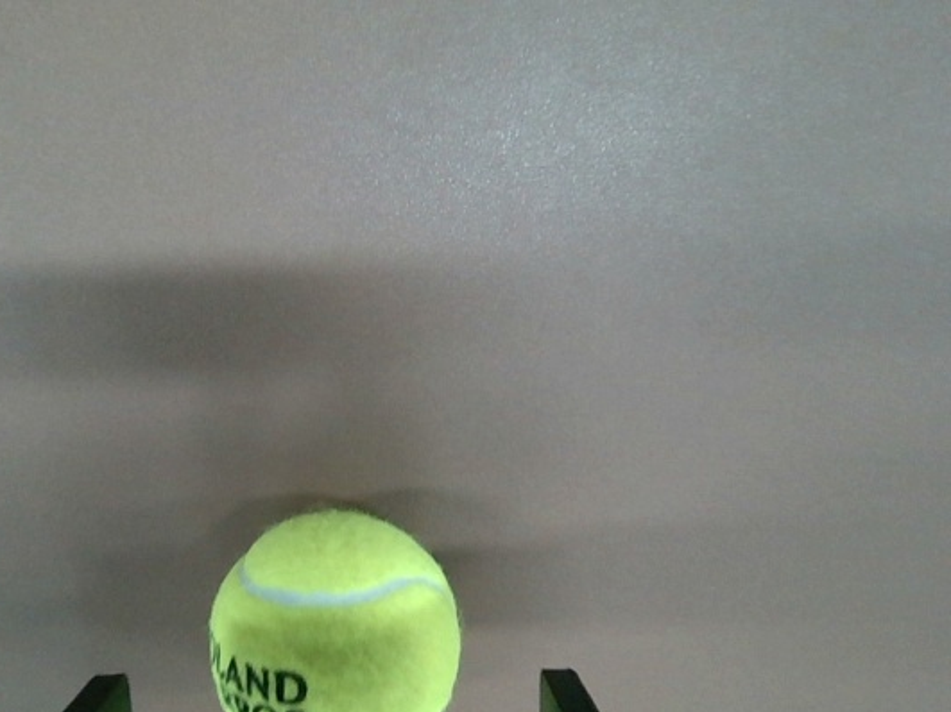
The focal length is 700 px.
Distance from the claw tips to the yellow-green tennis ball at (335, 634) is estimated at 12 mm.
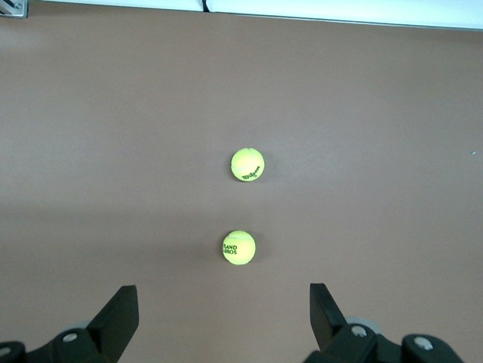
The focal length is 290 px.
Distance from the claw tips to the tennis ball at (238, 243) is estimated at 421 mm.
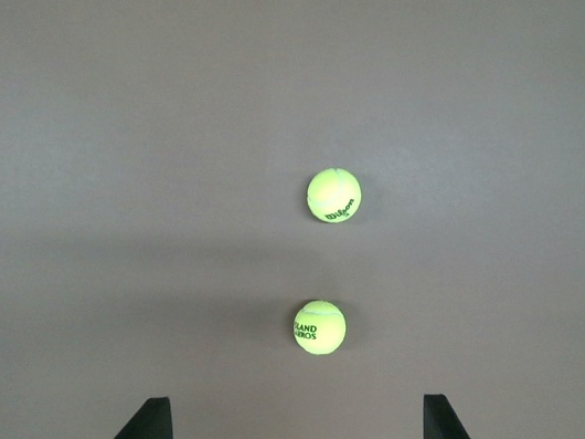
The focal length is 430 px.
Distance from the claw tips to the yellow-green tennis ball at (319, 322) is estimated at 372 mm.
